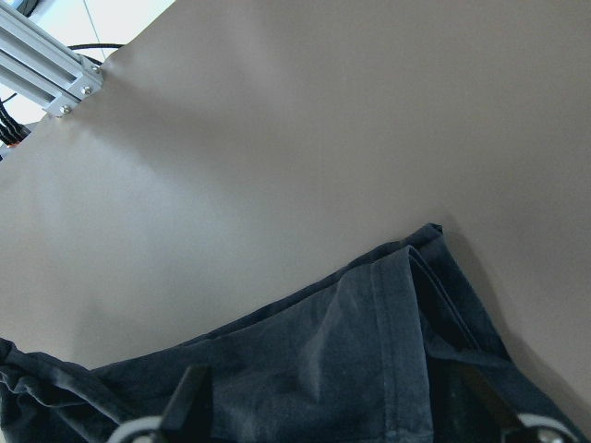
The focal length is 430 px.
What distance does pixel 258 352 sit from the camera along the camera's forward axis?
27.4 cm

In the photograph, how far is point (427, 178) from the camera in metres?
0.276

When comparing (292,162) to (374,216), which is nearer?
(374,216)

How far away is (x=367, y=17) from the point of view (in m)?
0.357

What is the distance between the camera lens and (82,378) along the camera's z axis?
303 mm

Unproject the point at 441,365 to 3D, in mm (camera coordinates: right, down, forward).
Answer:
(74, 75, 218)

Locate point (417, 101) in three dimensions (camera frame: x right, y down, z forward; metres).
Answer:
(0.085, -0.083, 0.300)

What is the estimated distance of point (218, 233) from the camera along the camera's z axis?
34.1 cm

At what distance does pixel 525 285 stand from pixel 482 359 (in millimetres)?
46

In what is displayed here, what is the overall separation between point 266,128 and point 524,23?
202mm

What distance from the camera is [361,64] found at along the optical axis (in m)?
0.340

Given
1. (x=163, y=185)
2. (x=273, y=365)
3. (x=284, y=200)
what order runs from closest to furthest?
(x=273, y=365), (x=284, y=200), (x=163, y=185)

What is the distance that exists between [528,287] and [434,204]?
0.072 m

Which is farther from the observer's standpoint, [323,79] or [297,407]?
[323,79]

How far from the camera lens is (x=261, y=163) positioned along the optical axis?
0.349 meters

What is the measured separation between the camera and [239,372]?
0.274m

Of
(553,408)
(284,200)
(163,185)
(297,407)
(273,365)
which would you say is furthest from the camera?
(163,185)

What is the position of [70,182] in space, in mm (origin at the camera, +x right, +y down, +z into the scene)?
(-245, -41, 463)

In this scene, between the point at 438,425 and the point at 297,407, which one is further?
the point at 297,407

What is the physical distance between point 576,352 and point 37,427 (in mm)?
357

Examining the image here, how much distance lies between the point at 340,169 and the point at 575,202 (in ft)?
0.479

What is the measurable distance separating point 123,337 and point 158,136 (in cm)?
19.5

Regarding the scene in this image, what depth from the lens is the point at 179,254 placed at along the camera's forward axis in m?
0.352
